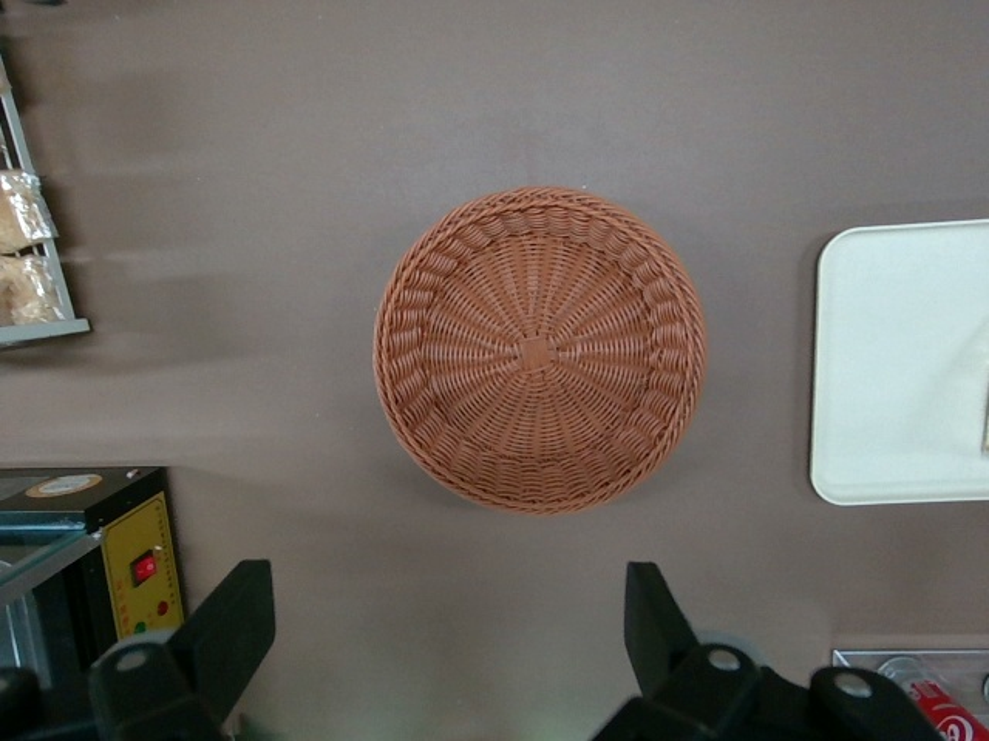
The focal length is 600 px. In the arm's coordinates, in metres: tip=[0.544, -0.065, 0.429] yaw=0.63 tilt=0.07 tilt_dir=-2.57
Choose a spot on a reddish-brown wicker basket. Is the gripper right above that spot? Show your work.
Reddish-brown wicker basket: at (541, 355)
Where the gripper would land: (516, 363)
Offset right in the picture ≈ 0.024 m
Offset up in the picture ≈ 0.007 m
Picture right, in the arm's axes = (cos(yaw), sin(yaw)) = (cos(0.63), sin(0.63)) = (0.808, 0.589)
Picture up, in the arm's axes = (-sin(yaw), cos(yaw)) = (-0.589, 0.808)
Move = offset right × picture right + offset up × picture up = 0.024 × (0.808, 0.589) + 0.007 × (-0.589, 0.808) = (0.015, 0.020) m
Target = tip + move = (0.544, -0.065) + (0.015, 0.020) = (0.559, -0.045) m
Distance to move = √(0.015² + 0.020²) = 0.025 m
Lined up (within 0.02 m)? 0.025 ≥ 0.02, so no
